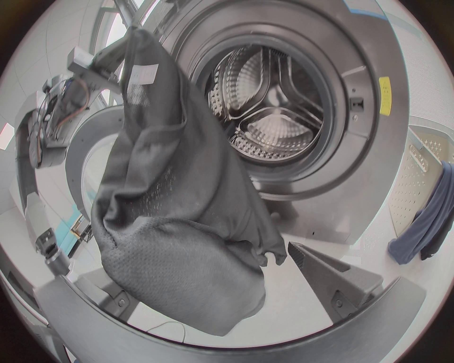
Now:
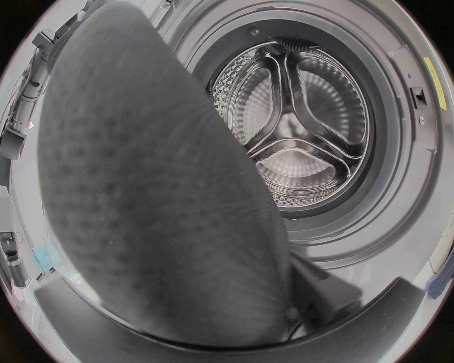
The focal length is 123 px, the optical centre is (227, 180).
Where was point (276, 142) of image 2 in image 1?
[265, 109]
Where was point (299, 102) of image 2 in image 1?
[285, 77]
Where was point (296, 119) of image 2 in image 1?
[281, 91]
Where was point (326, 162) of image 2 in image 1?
[306, 127]
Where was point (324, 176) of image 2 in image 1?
[303, 139]
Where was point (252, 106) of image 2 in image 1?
[245, 76]
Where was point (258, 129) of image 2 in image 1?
[249, 96]
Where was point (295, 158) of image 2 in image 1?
[281, 122]
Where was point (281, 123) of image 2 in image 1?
[269, 93]
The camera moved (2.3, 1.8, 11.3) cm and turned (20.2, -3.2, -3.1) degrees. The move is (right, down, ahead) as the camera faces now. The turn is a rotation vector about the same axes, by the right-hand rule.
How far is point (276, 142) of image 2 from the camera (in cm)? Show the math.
Match in image 1: (265, 109)
Lens distortion: too large to triangulate
Depth ≈ 38.7 cm
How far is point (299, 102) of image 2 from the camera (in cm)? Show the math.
Match in image 1: (285, 77)
Lens distortion: too large to triangulate
Depth ≈ 28.6 cm
